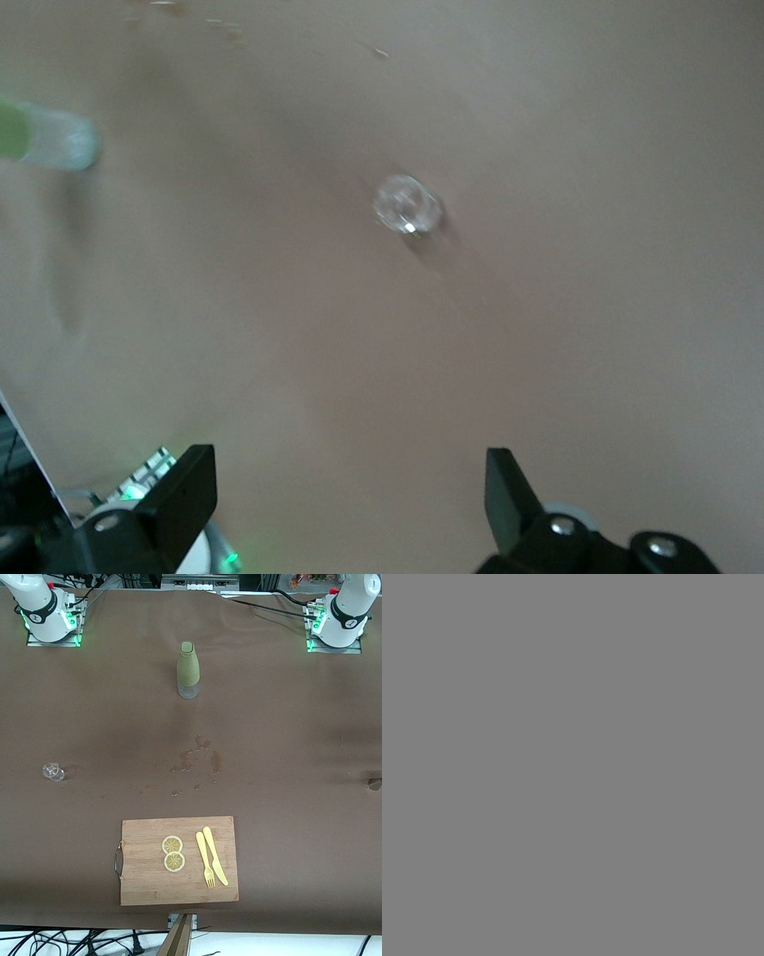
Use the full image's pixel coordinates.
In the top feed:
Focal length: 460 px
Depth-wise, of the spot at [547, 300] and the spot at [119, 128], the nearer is the spot at [547, 300].
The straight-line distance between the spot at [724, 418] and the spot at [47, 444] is 0.921 m.
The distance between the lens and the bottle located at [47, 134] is 0.577 m.
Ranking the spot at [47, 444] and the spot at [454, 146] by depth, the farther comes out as the spot at [47, 444].
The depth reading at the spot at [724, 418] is 0.387 m.
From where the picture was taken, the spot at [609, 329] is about 0.414 m away.
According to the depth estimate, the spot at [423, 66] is 0.455 m from the camera.
